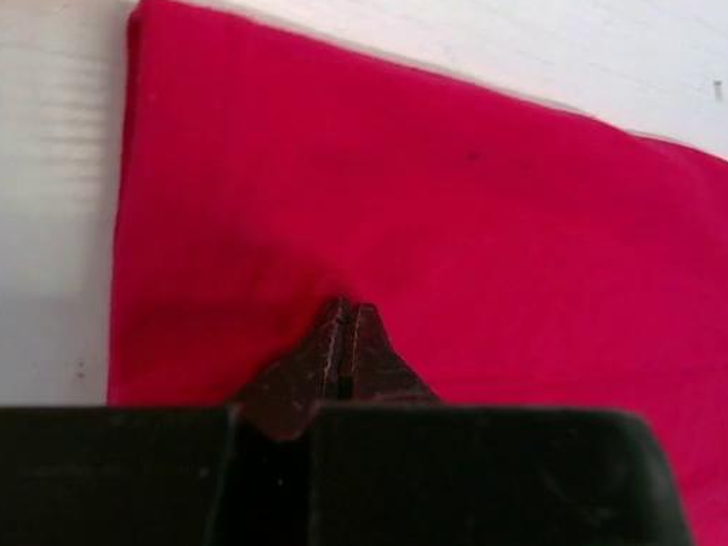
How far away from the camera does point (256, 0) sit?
0.130 m

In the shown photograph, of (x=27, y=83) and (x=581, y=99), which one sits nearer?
(x=27, y=83)

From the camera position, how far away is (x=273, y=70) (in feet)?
0.424

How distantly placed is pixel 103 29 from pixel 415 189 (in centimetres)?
8.6

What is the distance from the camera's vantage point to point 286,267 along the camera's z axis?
5.54 inches

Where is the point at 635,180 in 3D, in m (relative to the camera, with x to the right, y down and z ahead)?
(0.101, -0.034, 0.204)

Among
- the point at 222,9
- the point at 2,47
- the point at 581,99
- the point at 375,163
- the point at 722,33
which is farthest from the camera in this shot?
the point at 722,33

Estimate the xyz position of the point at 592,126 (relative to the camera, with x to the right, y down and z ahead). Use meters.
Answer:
(0.078, -0.050, 0.187)

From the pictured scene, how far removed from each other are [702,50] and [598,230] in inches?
3.97

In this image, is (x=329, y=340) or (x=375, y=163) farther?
(x=375, y=163)

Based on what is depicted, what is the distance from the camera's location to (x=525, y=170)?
0.579 ft

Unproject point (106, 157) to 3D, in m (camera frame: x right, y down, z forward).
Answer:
(-0.055, -0.025, 0.120)

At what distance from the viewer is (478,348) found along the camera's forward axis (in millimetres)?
184

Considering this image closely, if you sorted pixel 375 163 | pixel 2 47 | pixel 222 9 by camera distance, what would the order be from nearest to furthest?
pixel 2 47 → pixel 222 9 → pixel 375 163

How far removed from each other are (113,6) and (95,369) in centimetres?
7.9

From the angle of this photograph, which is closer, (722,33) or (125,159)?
(125,159)

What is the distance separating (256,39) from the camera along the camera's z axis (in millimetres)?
126

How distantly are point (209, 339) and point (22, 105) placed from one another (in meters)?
0.064

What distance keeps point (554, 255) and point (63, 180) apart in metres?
0.152

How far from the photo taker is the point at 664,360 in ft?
0.828

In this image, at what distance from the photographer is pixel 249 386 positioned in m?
0.091

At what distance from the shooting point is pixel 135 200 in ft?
0.402

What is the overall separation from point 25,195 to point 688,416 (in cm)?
30.2
